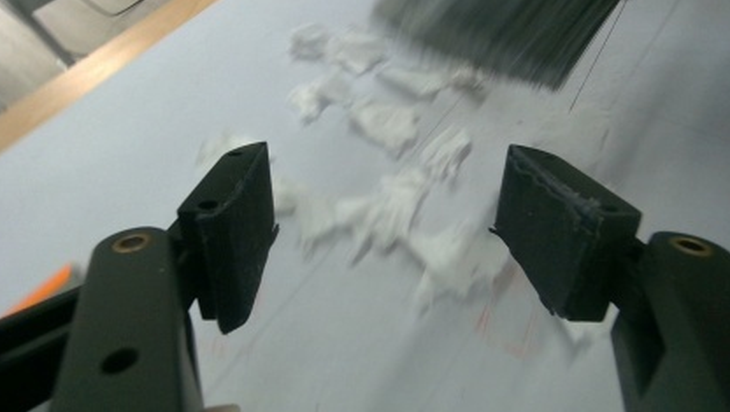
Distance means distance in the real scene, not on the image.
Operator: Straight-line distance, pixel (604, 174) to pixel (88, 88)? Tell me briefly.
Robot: 46.4 cm
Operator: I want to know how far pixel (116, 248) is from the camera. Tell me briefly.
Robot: Depth: 7.5 cm.
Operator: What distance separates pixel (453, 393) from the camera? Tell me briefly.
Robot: 18.3 cm.
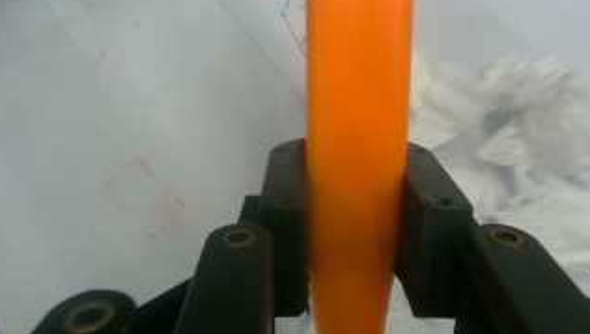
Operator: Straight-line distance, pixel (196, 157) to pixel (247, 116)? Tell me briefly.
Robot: 3.6 cm
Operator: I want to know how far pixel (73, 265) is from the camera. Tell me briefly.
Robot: Depth: 21.9 cm.
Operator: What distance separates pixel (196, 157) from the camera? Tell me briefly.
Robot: 22.6 cm.
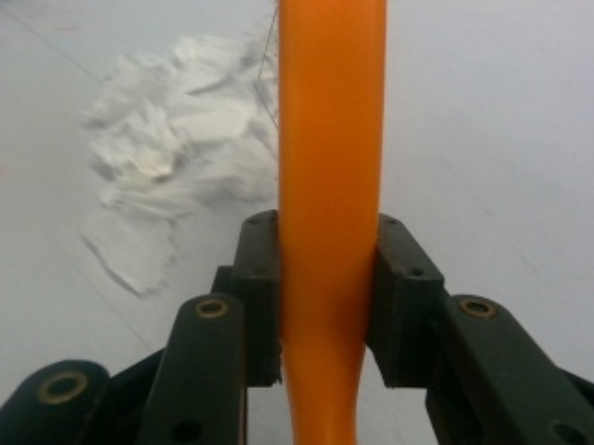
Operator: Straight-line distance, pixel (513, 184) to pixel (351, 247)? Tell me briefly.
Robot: 17.2 cm
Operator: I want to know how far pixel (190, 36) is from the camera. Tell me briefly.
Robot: Depth: 29.7 cm.
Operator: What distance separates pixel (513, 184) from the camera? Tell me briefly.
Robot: 22.1 cm.
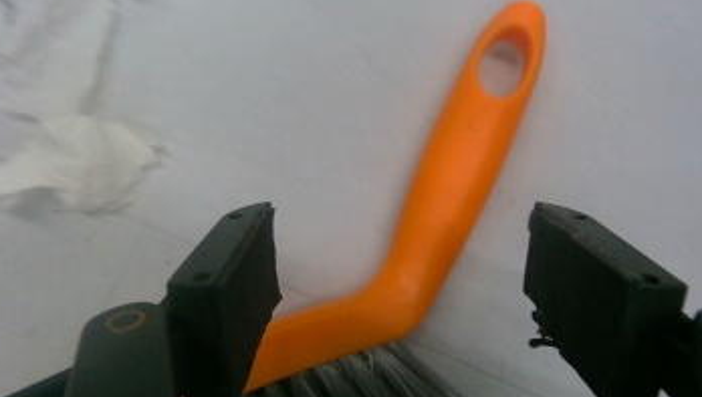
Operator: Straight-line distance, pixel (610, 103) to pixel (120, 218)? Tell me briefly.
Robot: 17.3 cm
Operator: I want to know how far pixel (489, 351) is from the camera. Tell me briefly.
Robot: Depth: 13.8 cm.
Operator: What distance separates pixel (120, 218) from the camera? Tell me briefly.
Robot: 15.4 cm.
